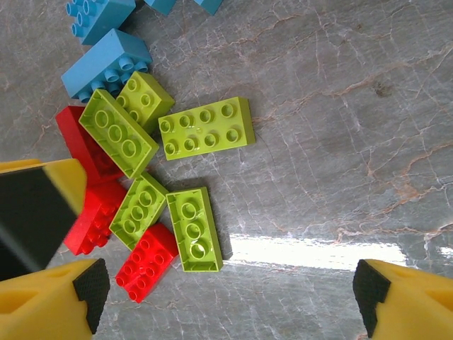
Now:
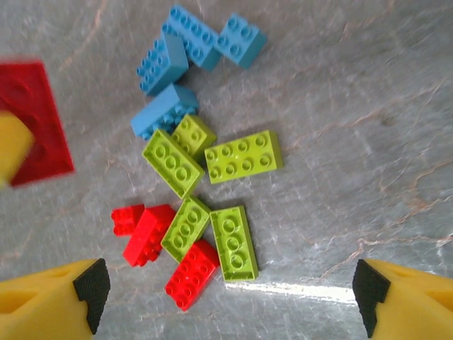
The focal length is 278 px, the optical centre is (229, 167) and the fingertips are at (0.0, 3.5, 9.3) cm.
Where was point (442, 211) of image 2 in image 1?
[434, 201]
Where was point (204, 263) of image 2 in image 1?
[160, 252]
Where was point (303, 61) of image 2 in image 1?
[285, 7]
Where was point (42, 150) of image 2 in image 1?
out of view
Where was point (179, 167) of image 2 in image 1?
[126, 139]
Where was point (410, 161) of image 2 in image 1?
[406, 142]
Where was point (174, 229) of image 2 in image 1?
[125, 211]
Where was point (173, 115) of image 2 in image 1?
[117, 72]
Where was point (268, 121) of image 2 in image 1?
[238, 84]
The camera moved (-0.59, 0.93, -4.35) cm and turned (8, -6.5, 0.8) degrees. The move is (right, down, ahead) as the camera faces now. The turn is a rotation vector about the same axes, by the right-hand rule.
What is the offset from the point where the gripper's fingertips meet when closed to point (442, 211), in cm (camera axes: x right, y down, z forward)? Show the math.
In image 1: (434, 201)
Lens distortion: small
Without the rotation = (434, 201) rotated by (-8, 6.5, -0.8) degrees = (495, 243)
Parallax in x = 495 - 442 = 53 px
Pixels from centre = 495 - 229 = 266 px
Depth = (focal length * move right - pixels from centre * move ahead) / parallax = (278 * (-0.59) - 266 * (-4.35)) / 53 = (-164.02 - (-1157.1)) / 53 = 993.08 / 53 = 18.7 cm
Right of the camera ~ 14.5 cm
Down from the camera ~ 3.0 cm
Offset = (right, down, depth) - fingertips = (14.5, 3.0, 18.7) - (0.0, 3.5, 9.3) = (14.5, -0.5, 9.4) cm
Between the fingers? no
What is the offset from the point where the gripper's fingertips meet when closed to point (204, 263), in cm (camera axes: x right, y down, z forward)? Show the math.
In image 1: (160, 252)
Lens distortion: small
Without the rotation = (160, 252) rotated by (-8, 6.5, -0.8) degrees = (191, 295)
Parallax in y = 295 - 263 = 32 px
Pixels from centre = 295 - 167 = 128 px
Depth = (focal length * move down - pixels from centre * move ahead) / parallax = (278 * 0.93 - 128 * (-4.35)) / 32 = (258.54 - (-556.8)) / 32 = 815.34 / 32 = 25.5 cm
Right of the camera = (x - centre x) * depth / focal length = (204 - 229) * 25.5 / 278 = -2.3 cm
Down from the camera = (y - centre y) * depth / focal length = (263 - 167) * 25.5 / 278 = 8.8 cm
Offset = (right, down, depth) - fingertips = (-2.3, 8.8, 25.5) - (0.0, 3.5, 9.3) = (-2.3, 5.3, 16.2) cm
Between the fingers? no
